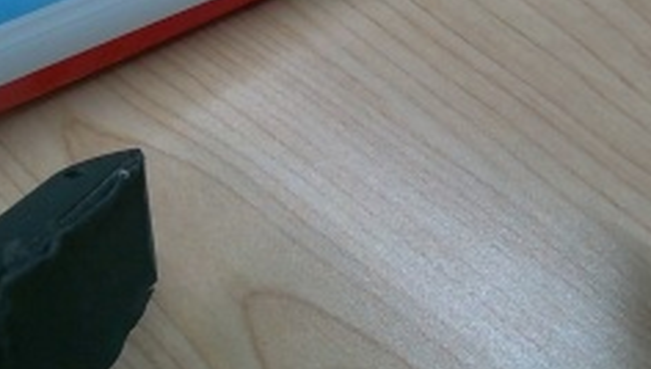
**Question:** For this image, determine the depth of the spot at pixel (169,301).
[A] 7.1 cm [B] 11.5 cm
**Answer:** [B]

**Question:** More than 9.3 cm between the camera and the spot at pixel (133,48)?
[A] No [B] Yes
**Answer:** [B]

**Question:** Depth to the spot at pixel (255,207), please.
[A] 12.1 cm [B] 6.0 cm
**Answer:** [A]

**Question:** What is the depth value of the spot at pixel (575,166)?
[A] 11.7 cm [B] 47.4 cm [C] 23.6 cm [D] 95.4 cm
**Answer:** [A]

